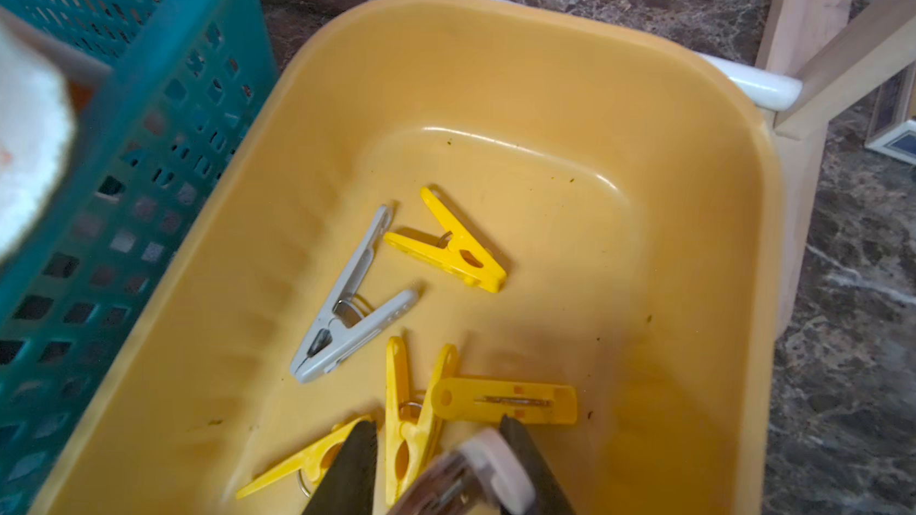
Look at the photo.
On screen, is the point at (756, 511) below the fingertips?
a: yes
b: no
a
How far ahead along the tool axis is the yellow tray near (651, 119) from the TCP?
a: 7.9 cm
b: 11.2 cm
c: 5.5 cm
a
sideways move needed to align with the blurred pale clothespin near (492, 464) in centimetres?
1.2 cm to the right
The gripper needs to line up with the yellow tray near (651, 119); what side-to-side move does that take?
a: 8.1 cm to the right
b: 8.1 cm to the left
a
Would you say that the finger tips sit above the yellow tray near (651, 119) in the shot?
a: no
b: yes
a
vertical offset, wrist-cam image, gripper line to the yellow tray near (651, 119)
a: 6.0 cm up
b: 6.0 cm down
a
